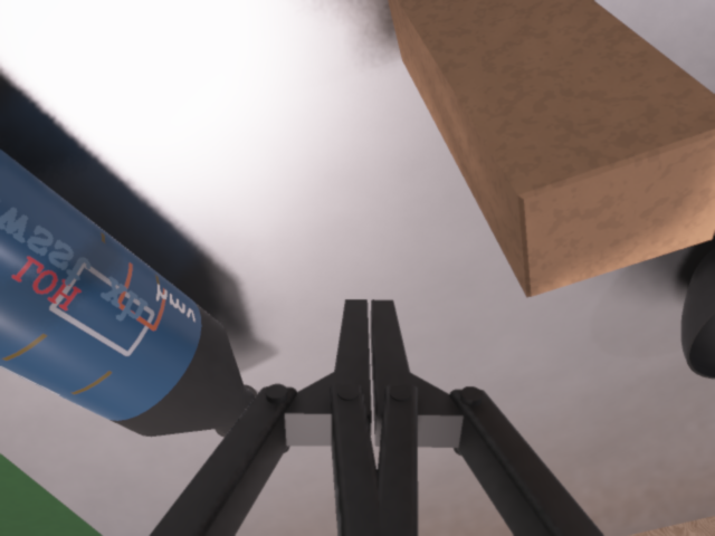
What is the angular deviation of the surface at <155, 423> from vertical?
Approximately 89°
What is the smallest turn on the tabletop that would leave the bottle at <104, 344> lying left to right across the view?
Approximately 62°
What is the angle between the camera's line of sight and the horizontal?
Approximately 44°
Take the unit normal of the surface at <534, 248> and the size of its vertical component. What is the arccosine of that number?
Approximately 0°
